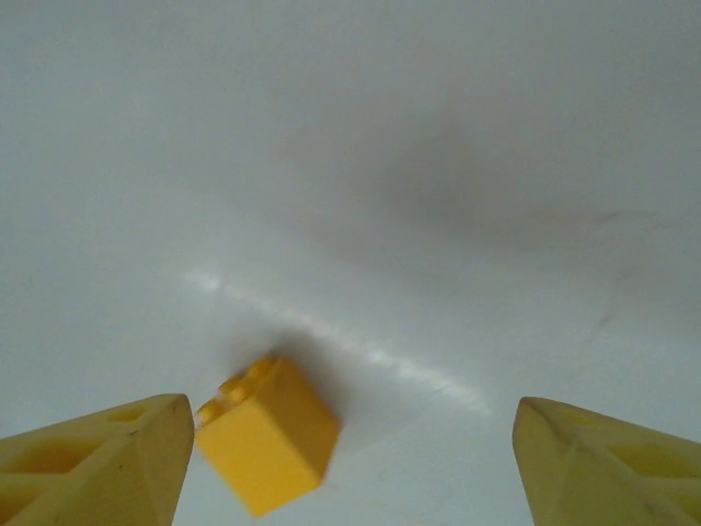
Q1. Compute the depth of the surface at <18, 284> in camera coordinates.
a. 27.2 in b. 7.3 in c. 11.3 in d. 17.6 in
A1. b

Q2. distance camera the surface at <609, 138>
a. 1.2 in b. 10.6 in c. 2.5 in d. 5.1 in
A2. d

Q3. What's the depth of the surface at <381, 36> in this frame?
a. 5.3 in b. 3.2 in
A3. a

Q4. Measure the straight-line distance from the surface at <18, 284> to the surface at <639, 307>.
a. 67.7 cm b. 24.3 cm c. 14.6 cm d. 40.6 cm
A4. b

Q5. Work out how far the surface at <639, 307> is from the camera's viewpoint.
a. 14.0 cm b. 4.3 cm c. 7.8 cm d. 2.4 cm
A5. a

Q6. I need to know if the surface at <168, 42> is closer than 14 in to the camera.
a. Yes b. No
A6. a

